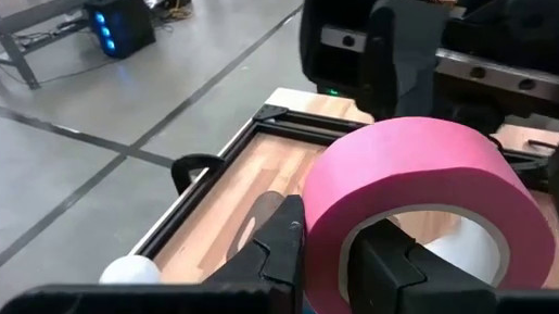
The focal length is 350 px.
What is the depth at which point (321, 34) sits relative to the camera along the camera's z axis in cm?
17.4

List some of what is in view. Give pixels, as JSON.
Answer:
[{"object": "pink ring-shaped tape roll", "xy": [424, 195]}]

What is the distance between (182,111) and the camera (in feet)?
8.503

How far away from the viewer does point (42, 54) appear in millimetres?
3633

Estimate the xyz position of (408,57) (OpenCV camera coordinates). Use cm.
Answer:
(5.1, -3.9, 13.7)

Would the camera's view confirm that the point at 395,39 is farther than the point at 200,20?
No

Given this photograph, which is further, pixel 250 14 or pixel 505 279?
pixel 250 14

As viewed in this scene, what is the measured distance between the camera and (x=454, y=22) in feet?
0.497

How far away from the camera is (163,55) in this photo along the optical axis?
3.438m

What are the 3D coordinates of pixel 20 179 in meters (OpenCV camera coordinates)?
(-1.544, 0.136, 2.119)

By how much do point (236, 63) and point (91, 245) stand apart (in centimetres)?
201.8

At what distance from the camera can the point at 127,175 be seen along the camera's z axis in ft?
6.771

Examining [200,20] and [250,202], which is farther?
[200,20]

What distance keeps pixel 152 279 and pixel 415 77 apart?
0.319 meters

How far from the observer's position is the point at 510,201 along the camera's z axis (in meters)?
0.070

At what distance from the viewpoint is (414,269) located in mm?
63

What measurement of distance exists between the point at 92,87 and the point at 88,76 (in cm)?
26.2

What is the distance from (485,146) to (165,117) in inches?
103.31
